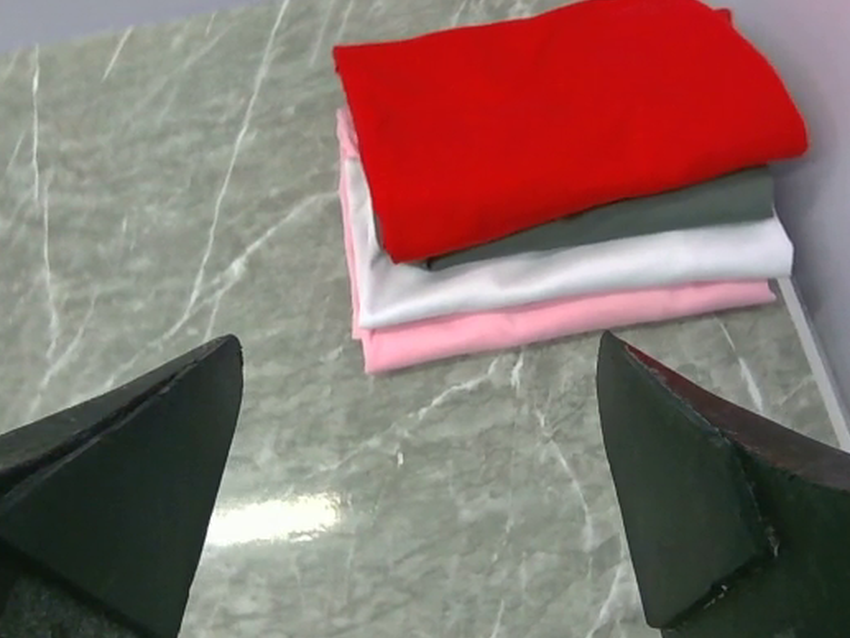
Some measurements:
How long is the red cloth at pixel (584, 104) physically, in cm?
That's around 25.4 centimetres.
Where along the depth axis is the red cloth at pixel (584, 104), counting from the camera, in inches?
Somewhere near 15.8 inches.
